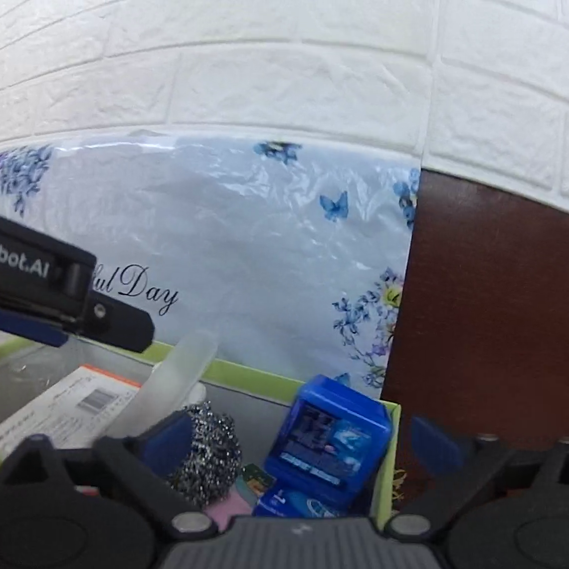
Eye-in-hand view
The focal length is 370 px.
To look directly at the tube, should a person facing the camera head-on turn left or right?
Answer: Right.
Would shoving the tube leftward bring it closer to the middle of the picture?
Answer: No.
